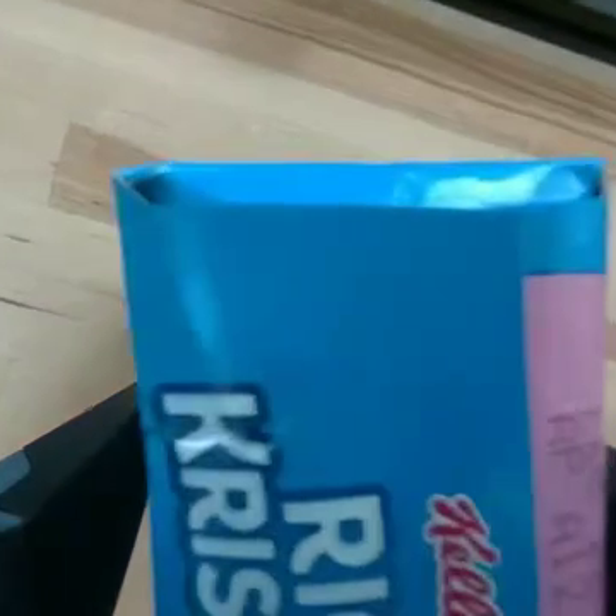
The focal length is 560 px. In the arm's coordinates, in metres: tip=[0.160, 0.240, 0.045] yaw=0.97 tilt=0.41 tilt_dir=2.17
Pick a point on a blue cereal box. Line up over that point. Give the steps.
Blue cereal box: pixel (368, 377)
Spot straight below the gripper: (311, 409)
Gap right in the picture ≈ -0.007 m (as if seen from straight overhead; perspective puts the point's pixel right of the landing spot)
Gap up in the picture ≈ 0.011 m
Picture right, in the arm's axes = (cos(yaw), sin(yaw)) = (cos(0.97), sin(0.97)) = (0.565, 0.825)
Picture up, in the arm's axes = (-sin(yaw), cos(yaw)) = (-0.825, 0.565)
Move = gap right · picture right + gap up · picture up = -0.007 · (0.565, 0.825) + 0.011 · (-0.825, 0.565) = (-0.013, 0.000) m
Target = tip + move = (0.160, 0.240) + (-0.013, 0.000) = (0.147, 0.240) m
Length of the move = √((-0.013)² + 0.000²) = 0.013 m
Lined up before the move (within 0.02 m)? 0.013 < 0.02, so yes
